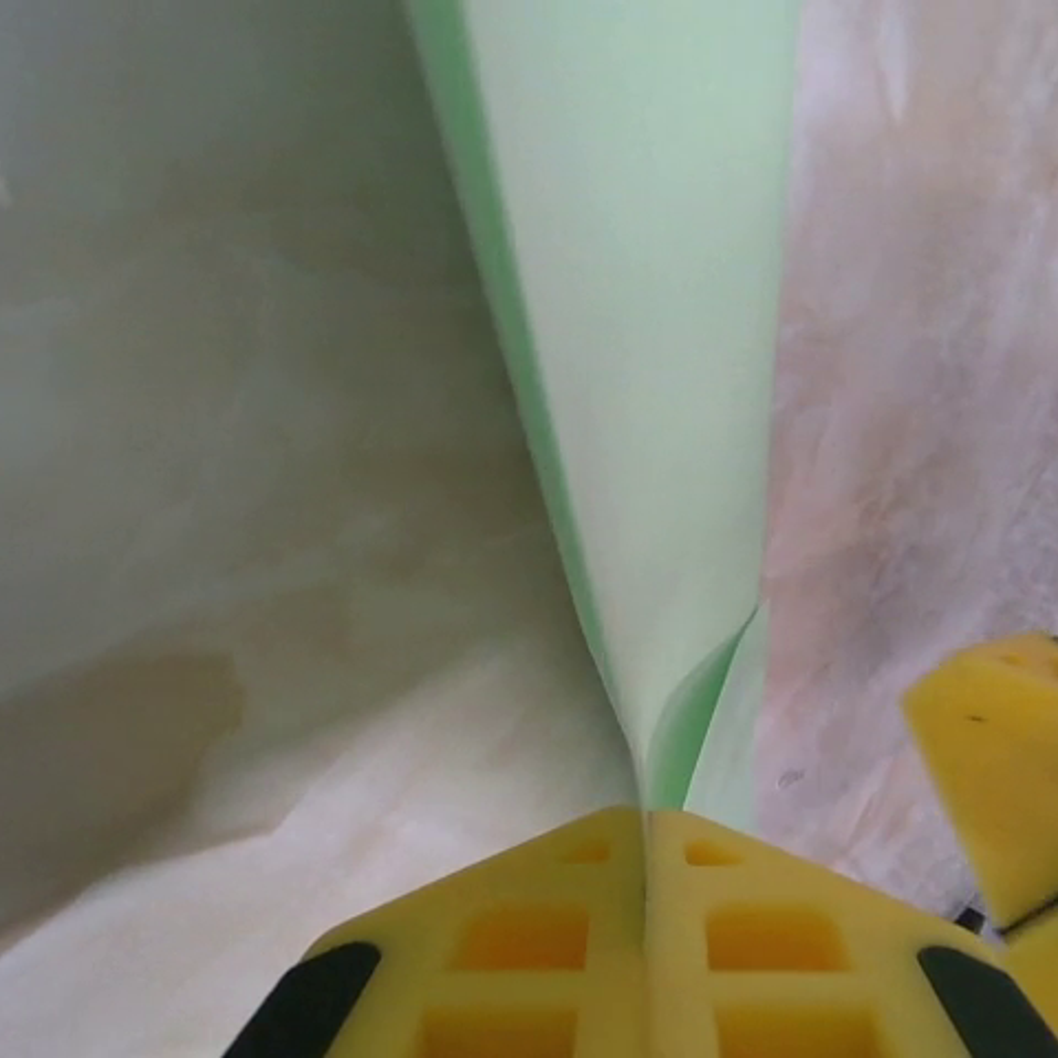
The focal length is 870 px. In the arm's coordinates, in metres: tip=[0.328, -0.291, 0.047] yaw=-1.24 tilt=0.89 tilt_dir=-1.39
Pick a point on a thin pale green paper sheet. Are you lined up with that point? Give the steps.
Thin pale green paper sheet: pixel (616, 131)
Where the gripper would land, going straight down: (460, 719)
Offset right in the picture ≈ 0.030 m
Offset up in the picture ≈ 0.065 m
Picture right, in the arm's axes = (cos(yaw), sin(yaw)) = (cos(-1.24), sin(-1.24)) = (0.325, -0.946)
Picture up, in the arm's axes = (-sin(yaw), cos(yaw)) = (0.946, 0.325)
Move = offset right × picture right + offset up × picture up = 0.030 × (0.325, -0.946) + 0.065 × (0.946, 0.325) = (0.071, -0.007) m
Target = tip + move = (0.328, -0.291) + (0.071, -0.007) = (0.399, -0.298) m
Distance to move = √(0.071² + (-0.007)²) = 0.071 m
Lined up (within 0.02 m)? 0.071 ≥ 0.02, so no
